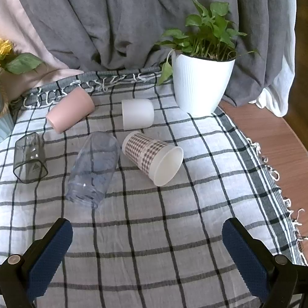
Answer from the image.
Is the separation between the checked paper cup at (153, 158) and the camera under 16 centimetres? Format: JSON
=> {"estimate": false}
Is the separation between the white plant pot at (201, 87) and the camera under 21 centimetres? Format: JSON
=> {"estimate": false}
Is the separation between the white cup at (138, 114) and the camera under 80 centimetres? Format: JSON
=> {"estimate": true}
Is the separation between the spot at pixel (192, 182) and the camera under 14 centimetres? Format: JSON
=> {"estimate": false}
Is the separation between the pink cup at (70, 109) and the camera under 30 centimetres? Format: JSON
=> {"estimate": false}
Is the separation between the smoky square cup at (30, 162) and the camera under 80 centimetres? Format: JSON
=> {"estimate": true}
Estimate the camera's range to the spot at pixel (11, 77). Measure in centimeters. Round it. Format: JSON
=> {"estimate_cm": 40}
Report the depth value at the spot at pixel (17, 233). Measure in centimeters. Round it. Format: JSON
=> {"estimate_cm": 26}
